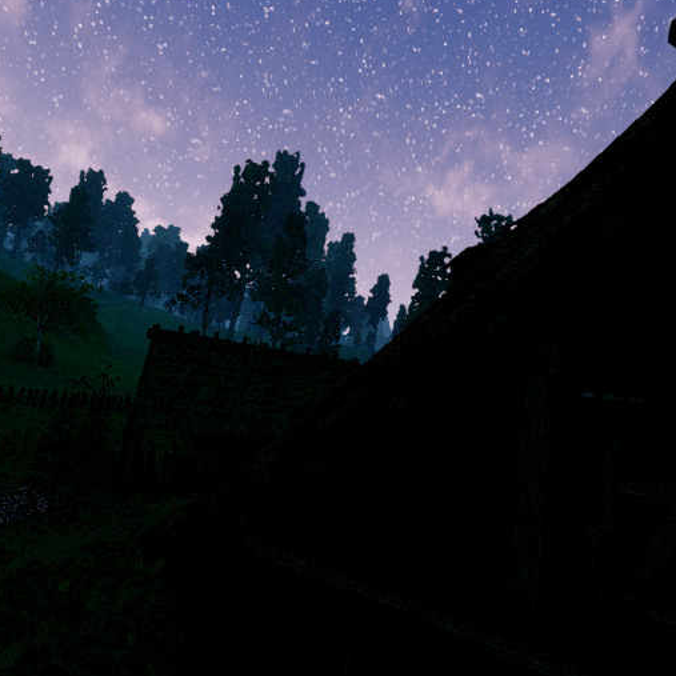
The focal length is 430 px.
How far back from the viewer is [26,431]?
86.5 ft

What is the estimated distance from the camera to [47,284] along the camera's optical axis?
41655mm

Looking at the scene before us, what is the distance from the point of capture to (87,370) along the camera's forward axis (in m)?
49.9

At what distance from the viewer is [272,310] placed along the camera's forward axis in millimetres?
77251

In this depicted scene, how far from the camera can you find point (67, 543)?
13.0 m

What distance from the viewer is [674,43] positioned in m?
2.82

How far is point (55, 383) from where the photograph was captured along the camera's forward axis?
4018cm

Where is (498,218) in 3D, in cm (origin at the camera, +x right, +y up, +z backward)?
(2730, 2052, -7141)

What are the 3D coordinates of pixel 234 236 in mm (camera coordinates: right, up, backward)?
(-17994, 17684, -73852)

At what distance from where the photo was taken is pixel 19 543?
496 inches

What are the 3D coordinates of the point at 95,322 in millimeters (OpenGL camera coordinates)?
(-36908, 2538, -65745)

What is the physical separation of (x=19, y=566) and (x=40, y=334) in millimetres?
39338

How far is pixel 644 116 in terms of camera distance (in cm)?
288
